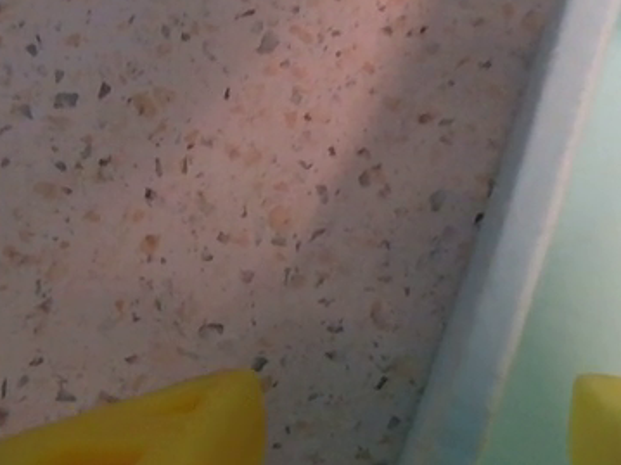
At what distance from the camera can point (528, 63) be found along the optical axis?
115mm

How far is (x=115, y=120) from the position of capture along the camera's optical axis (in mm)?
131

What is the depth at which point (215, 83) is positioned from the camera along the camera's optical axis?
127mm

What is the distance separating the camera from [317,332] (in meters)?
0.122

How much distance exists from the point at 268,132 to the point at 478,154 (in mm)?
38

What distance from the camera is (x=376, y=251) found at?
120 mm

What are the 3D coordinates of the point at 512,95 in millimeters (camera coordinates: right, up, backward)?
(36, 24, -116)

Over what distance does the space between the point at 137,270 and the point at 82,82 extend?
0.038 m

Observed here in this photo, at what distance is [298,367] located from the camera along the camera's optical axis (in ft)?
0.402

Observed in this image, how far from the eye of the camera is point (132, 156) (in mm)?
130

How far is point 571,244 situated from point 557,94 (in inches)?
1.74

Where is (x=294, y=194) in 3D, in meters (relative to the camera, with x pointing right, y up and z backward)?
(-0.003, 0.007, -0.124)

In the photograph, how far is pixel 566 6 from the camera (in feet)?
0.249

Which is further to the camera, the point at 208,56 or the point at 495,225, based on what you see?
the point at 208,56

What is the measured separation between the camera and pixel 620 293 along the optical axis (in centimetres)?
11.1

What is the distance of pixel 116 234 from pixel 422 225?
56mm

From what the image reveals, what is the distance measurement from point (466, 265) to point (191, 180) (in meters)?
0.052

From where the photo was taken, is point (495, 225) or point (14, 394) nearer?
point (495, 225)

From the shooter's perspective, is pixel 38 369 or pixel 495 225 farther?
pixel 38 369

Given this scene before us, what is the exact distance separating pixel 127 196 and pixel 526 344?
7.7cm

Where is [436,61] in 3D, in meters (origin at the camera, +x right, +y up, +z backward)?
(0.023, 0.031, -0.119)
